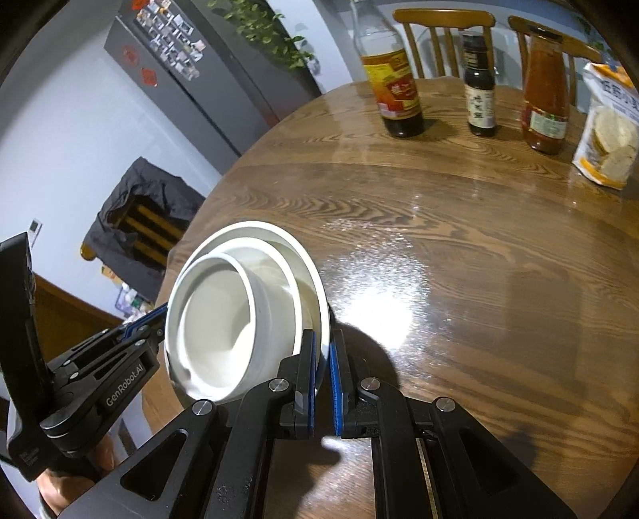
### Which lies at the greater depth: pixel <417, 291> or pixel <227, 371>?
pixel <417, 291>

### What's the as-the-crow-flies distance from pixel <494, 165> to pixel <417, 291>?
203 millimeters

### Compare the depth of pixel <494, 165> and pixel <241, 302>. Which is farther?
pixel <494, 165>

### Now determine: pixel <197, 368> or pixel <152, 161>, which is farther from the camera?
pixel <152, 161>

